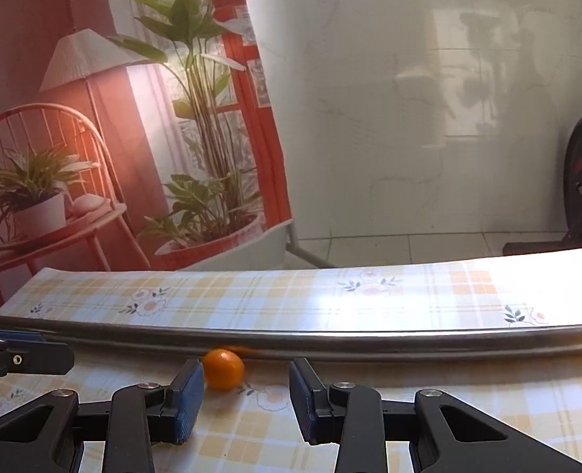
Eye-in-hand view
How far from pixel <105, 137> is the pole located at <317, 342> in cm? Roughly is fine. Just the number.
81
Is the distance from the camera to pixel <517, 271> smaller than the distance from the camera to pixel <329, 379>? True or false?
False
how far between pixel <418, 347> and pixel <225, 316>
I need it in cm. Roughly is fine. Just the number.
21
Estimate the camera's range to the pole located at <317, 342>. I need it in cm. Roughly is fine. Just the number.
33
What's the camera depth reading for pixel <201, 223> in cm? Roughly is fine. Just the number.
111
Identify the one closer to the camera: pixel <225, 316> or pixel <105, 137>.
pixel <225, 316>
